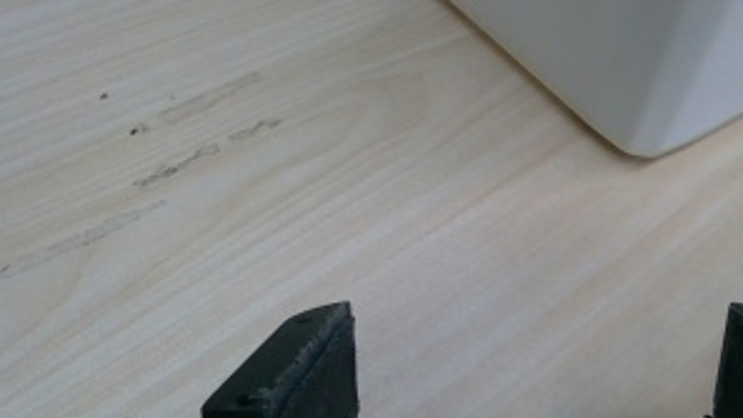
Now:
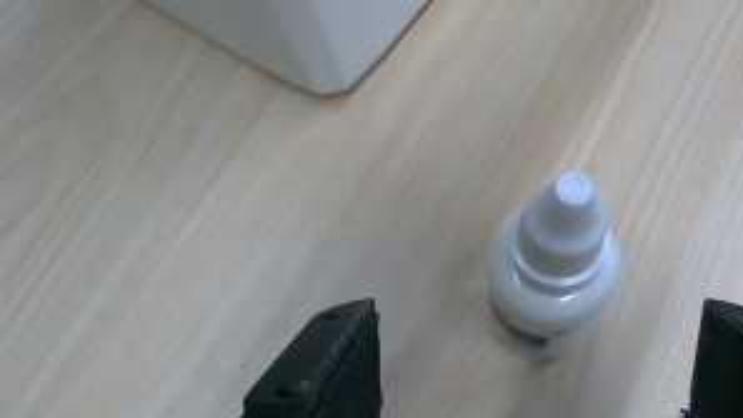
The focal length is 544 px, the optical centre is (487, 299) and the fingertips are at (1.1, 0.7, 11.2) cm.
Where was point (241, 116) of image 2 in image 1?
[539, 146]
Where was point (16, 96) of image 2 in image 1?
[347, 65]
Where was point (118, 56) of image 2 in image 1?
[445, 66]
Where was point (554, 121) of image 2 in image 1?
out of view
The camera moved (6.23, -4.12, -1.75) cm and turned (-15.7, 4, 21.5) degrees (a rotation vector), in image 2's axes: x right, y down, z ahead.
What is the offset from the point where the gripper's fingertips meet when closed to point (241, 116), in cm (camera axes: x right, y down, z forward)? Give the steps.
Same point in image 1: (539, 146)
Lens distortion: small
With the camera's turn undone = (539, 146) rotated by (15.7, -4, -21.5) degrees = (408, -32)
Parallax in x = 408 - 241 = 167 px
Pixels from centre = 408 - 487 = -79 px
Depth = (focal length · move right - pixels from centre · move ahead) / parallax = (544 · 6.23 - (-79) · (-1.75)) / 167 = (3389.12 - 138.25) / 167 = 3250.87 / 167 = 19.5 cm
Right of the camera = (x - centre x) · depth / focal length = (241 - 487) · 19.5 / 544 = -8.8 cm
Down from the camera = (y - centre y) · depth / focal length = (116 - 299) · 19.5 / 544 = -6.6 cm
Offset = (right, down, depth) - fingertips = (-8.8, -6.6, 19.5) - (1.1, 0.7, 11.2) = (-9.9, -7.3, 8.3) cm
Between the fingers? no
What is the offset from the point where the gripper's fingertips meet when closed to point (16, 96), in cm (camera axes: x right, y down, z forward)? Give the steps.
Same point in image 1: (347, 65)
Lens distortion: small
With the camera's turn undone = (347, 65) rotated by (15.7, -4, -21.5) degrees = (157, -52)
Parallax in y = -52 - 96 = -148 px
Pixels from centre = -52 - 299 = -351 px
Depth = (focal length · move down - pixels from centre · move ahead) / parallax = (544 · (-4.12) - (-351) · (-1.75)) / (-148) = (-2241.28 - 614.25) / (-148) = -2855.53 / (-148) = 19.3 cm
Right of the camera ≈ -16.9 cm
Down from the camera ≈ -7.3 cm
Offset = (right, down, depth) - fingertips = (-16.9, -7.3, 19.3) - (1.1, 0.7, 11.2) = (-18.0, -8.0, 8.1) cm
Between the fingers? no
